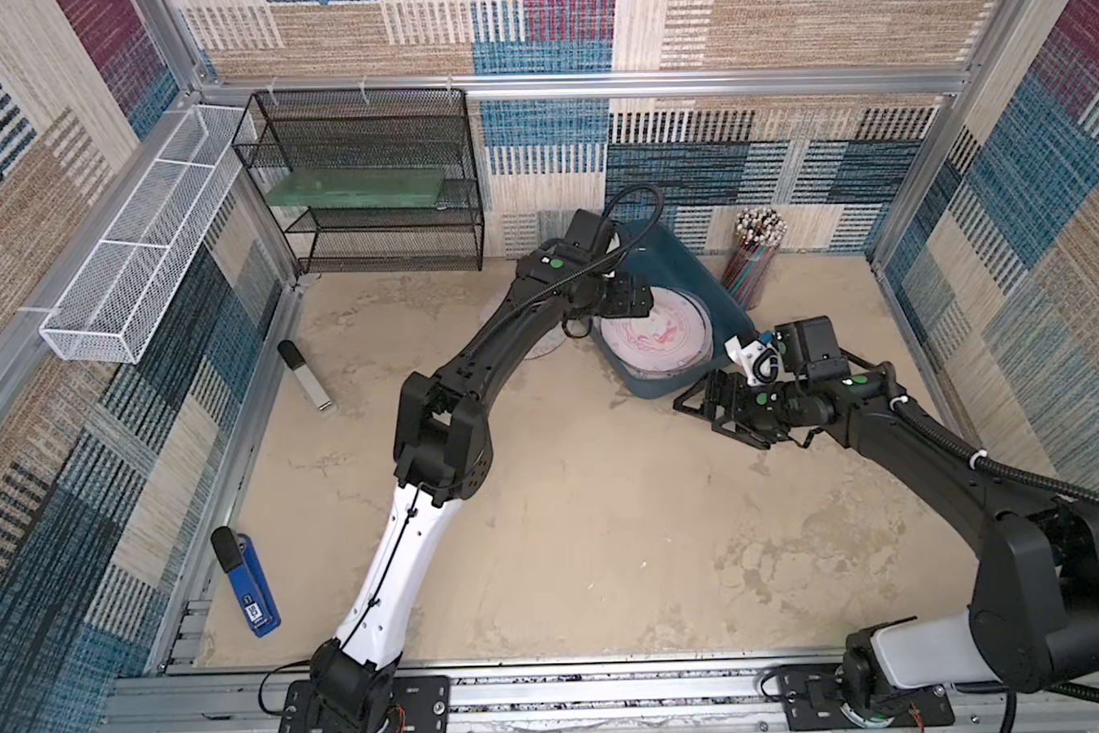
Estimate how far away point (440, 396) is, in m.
0.651
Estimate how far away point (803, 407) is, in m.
0.690
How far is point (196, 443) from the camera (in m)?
0.950
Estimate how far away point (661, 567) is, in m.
0.860
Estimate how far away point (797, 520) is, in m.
0.904
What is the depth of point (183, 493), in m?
0.917
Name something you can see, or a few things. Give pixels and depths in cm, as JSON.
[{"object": "blue handheld device", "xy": [235, 550], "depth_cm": 83.7}, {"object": "green board on shelf", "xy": [306, 188], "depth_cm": 99.7}, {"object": "cup of colored pencils", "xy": [760, 230], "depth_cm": 102.4}, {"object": "black wire shelf rack", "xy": [340, 171], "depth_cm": 110.2}]
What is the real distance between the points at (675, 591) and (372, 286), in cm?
77.6
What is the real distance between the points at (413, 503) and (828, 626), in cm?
57.1
